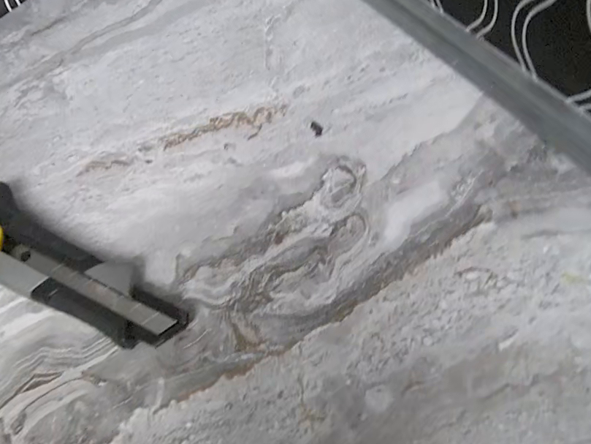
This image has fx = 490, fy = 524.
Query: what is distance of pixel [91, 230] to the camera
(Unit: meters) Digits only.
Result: 0.264
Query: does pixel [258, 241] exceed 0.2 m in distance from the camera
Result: Yes.
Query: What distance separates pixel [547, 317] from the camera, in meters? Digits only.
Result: 0.190
